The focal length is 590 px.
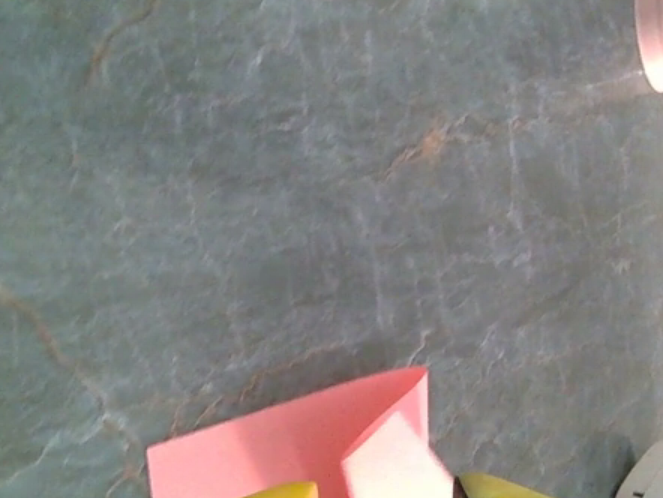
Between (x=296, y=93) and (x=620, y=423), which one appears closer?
(x=296, y=93)

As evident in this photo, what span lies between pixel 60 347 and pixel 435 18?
0.588 ft

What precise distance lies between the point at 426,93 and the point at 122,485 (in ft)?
0.544

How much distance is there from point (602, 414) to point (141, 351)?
11.36 inches

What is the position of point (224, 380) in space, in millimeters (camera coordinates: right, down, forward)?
(-28, 35, 155)

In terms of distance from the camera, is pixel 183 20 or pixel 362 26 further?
pixel 362 26

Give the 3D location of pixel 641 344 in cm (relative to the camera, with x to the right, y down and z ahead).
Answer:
(21.1, 6.5, 38.2)

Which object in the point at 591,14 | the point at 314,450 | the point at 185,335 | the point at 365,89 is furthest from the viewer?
the point at 591,14

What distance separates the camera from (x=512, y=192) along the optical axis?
266 millimetres

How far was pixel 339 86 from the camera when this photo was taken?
0.630 ft

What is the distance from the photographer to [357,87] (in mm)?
198

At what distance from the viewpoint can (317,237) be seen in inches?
7.13

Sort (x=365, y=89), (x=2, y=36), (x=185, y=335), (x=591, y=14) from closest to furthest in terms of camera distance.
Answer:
(x=2, y=36), (x=185, y=335), (x=365, y=89), (x=591, y=14)

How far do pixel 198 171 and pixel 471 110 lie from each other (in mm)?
135

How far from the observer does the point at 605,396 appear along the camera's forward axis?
1.094ft

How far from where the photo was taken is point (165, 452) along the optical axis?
0.468ft

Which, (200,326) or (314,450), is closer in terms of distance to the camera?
(200,326)

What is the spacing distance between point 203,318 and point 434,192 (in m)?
0.109

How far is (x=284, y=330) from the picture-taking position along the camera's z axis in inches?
6.69

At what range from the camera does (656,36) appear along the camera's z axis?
390mm

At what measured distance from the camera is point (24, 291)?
125mm

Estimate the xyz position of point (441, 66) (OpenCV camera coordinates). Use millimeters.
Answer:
(43, -71, 232)

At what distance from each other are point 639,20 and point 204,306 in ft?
1.251
